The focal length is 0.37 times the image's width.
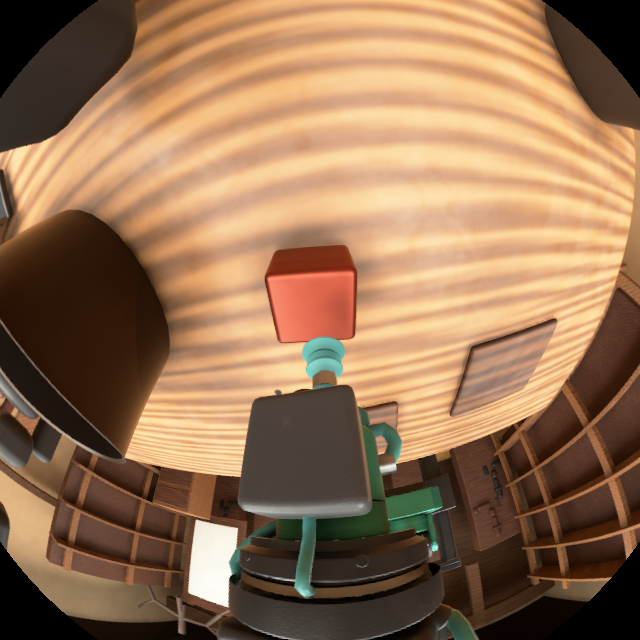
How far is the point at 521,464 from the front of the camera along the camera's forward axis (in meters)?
1.853

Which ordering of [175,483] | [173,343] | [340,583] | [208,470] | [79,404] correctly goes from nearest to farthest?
1. [340,583]
2. [79,404]
3. [173,343]
4. [208,470]
5. [175,483]

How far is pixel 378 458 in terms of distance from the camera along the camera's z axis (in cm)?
7.6

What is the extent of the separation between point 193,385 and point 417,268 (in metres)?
0.312

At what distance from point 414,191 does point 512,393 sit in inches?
16.54

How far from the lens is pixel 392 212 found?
0.537ft

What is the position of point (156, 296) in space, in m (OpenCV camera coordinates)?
(-0.162, -0.023, 0.193)

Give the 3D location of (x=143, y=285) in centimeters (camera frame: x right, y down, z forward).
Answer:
(-16.5, -3.2, 17.5)

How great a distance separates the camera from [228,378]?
0.276 metres

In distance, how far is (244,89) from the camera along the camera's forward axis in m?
0.101

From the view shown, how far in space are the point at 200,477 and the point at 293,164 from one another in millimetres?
3324

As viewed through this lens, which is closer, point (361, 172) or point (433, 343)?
point (361, 172)

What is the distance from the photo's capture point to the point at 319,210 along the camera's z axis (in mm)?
163

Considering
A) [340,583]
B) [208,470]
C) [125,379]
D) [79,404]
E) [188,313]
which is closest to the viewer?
[340,583]

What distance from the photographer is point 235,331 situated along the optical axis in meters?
0.230

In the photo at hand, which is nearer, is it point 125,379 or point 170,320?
point 125,379

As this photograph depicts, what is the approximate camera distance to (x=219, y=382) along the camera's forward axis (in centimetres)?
28.2

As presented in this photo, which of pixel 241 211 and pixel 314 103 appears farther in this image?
pixel 241 211

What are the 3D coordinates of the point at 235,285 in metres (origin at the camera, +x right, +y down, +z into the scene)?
(-0.075, -0.031, 0.199)

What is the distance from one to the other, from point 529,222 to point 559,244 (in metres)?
0.076

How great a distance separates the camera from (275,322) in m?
0.163

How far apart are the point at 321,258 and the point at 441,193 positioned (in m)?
0.113

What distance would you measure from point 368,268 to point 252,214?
10.5cm
